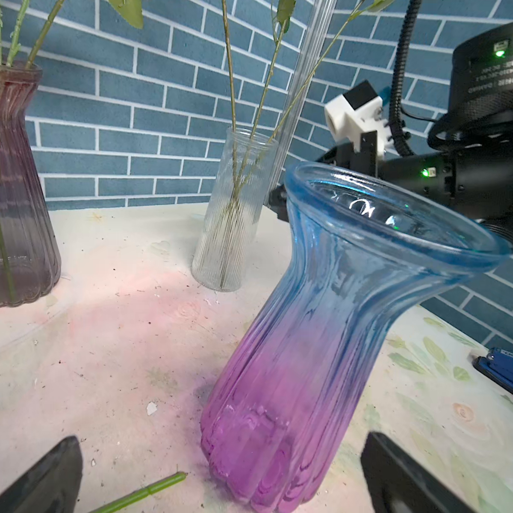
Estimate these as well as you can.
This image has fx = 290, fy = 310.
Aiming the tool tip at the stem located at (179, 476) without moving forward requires 3.5 cm to the left and 15.0 cm down.
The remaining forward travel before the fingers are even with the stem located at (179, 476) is 7.5 cm.
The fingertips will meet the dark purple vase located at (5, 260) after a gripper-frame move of 22.6 cm to the left, 3.5 cm down and 21.1 cm forward.
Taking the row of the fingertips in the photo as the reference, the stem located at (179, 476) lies below it.
